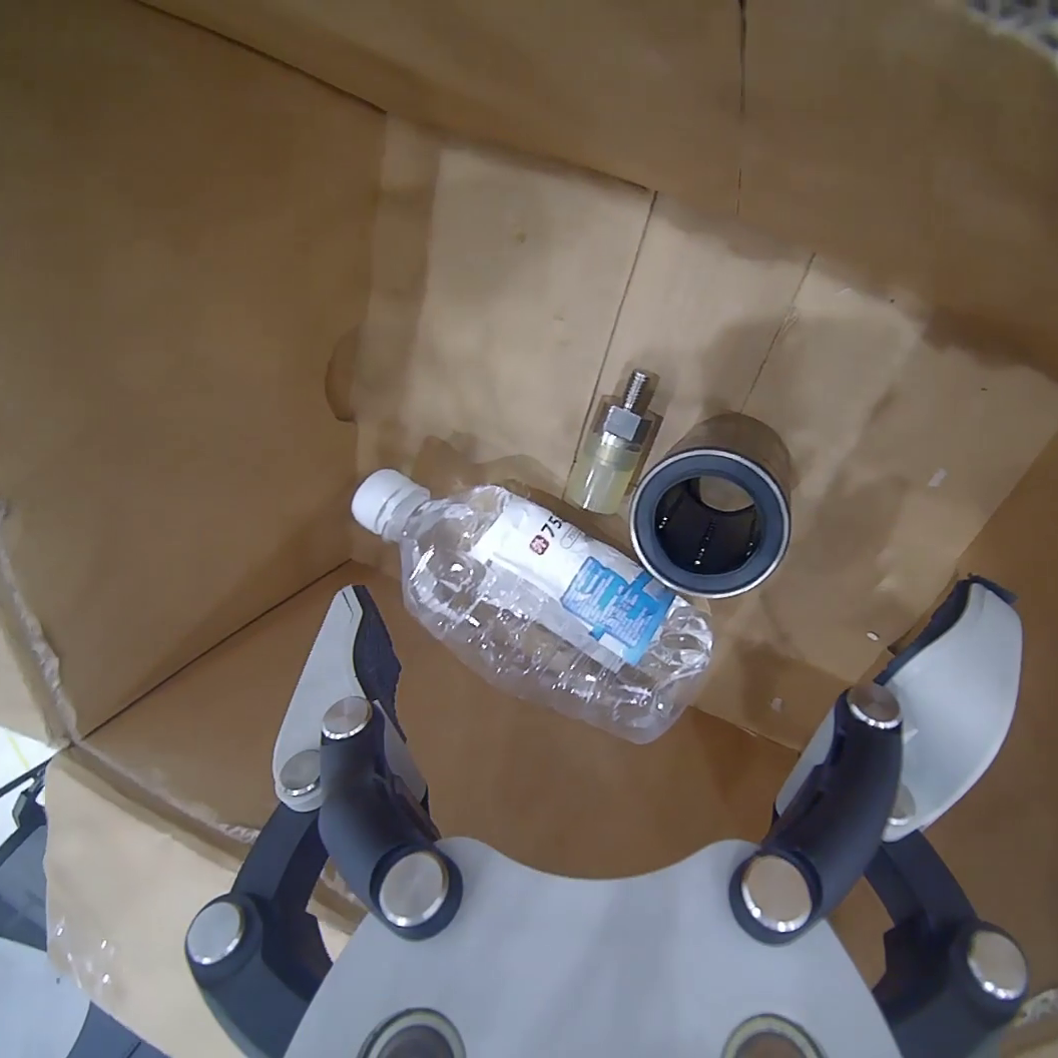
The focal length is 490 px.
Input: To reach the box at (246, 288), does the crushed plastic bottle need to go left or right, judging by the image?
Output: Left.
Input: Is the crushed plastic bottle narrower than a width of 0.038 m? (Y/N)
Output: N.
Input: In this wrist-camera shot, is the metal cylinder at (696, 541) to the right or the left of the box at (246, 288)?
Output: Right.
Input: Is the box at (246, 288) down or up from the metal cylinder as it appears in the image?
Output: Up.
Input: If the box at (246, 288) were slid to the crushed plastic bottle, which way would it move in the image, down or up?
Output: Down.
